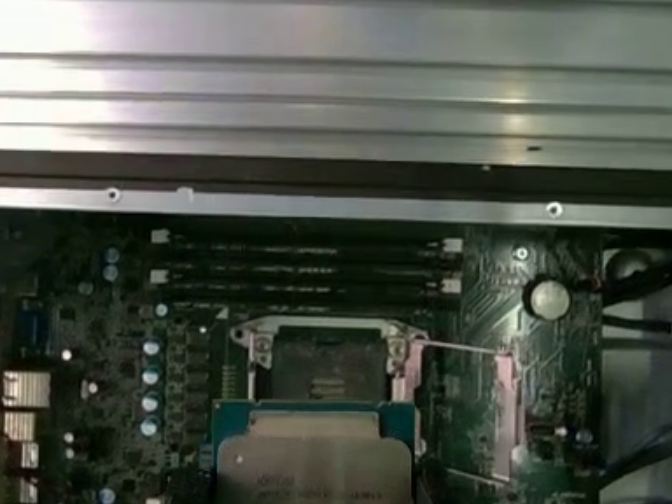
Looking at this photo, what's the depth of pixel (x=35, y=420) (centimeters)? 33.1
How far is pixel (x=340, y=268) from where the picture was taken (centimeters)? 36.5
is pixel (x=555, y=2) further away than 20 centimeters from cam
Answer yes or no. yes
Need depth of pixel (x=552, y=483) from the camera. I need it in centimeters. 37.7
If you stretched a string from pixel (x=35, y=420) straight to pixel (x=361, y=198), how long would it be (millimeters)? 216
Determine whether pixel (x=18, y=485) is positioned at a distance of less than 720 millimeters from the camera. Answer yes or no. yes
